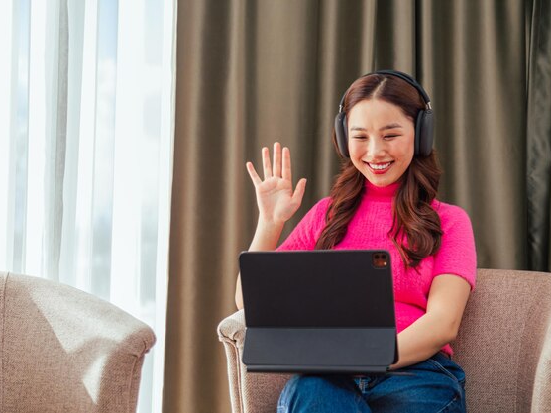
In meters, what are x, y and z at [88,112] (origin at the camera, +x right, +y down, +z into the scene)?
(-0.58, -0.29, 2.39)

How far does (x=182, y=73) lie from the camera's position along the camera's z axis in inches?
98.3

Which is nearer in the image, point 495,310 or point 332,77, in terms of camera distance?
point 495,310

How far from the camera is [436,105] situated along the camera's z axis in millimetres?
2617

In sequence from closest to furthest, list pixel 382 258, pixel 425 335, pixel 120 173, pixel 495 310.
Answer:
pixel 382 258, pixel 425 335, pixel 495 310, pixel 120 173

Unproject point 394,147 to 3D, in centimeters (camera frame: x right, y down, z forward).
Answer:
(31, -15, 196)

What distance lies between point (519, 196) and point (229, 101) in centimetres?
103

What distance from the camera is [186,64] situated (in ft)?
8.19

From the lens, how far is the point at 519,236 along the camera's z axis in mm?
2560

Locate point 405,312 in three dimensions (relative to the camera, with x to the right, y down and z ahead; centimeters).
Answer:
(32, 26, 189)

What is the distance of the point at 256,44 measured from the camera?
2575mm

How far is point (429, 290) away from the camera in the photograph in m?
1.90

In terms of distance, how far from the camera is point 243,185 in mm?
2542

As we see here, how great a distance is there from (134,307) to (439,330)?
3.70 feet

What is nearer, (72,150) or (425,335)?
(425,335)

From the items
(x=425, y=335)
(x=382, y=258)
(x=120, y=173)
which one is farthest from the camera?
(x=120, y=173)

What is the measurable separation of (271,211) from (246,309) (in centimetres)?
55

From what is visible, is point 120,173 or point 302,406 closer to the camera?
point 302,406

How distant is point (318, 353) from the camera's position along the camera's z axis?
4.87ft

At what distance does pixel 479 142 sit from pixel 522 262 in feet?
1.43

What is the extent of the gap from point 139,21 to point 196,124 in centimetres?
38

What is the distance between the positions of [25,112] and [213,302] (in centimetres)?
85

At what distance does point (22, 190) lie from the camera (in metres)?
2.31
